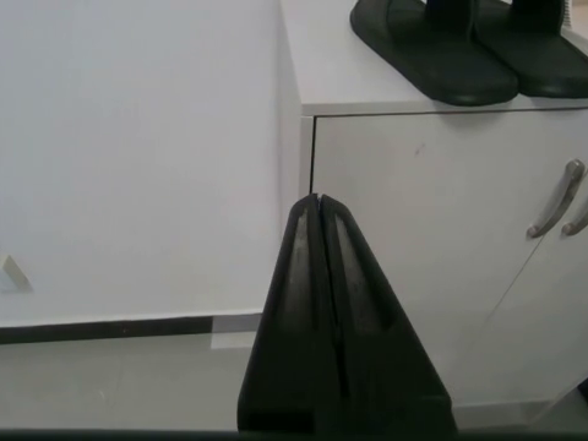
Give the depth of pixel column 45, row 30 relative to the camera. Use millimeters.
About 540 mm

So which is further, pixel column 270, row 173 or pixel column 542, row 110?
Pixel column 270, row 173

closer to camera: pixel column 272, row 82 or pixel column 17, row 268?
Pixel column 272, row 82

quick check: pixel column 294, row 81 or pixel column 4, row 239 closer to cam?
Pixel column 294, row 81

Q: distance between pixel column 294, row 81 and pixel column 270, row 173, in millimeters?
About 399 mm

Based on this photo, what's the distance between pixel column 272, row 82 and pixel column 542, row 110, in millimeters?
About 388 mm

What's the spatial distance between pixel column 17, row 268 and pixel column 45, row 30, in millimeters?
About 532 mm

